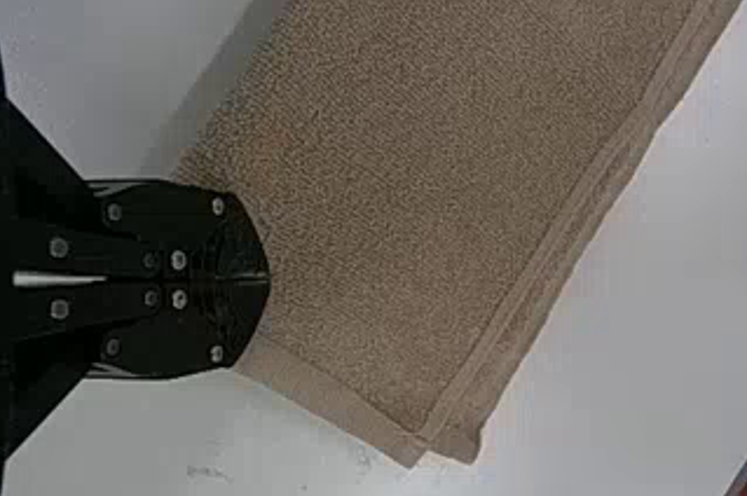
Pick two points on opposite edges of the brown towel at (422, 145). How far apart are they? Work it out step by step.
Physical size ≈ 16.3 cm
Endpoints: (258, 50), (586, 240)
Size in the image = √((586 − 258)² + (240 − 50)²) = 379 px
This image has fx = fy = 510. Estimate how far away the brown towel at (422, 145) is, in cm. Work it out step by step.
Distance = focal length × physical size ÷ size in the image = 510 × 16.3 ÷ 379 = 21.9 cm
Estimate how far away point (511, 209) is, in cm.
22.7
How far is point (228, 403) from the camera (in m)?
0.211
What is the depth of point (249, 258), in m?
0.181
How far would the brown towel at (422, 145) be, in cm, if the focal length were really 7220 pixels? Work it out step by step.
Distance = focal length × physical size ÷ size in the image = 7220 × 16.3 ÷ 379 = 310.5 cm
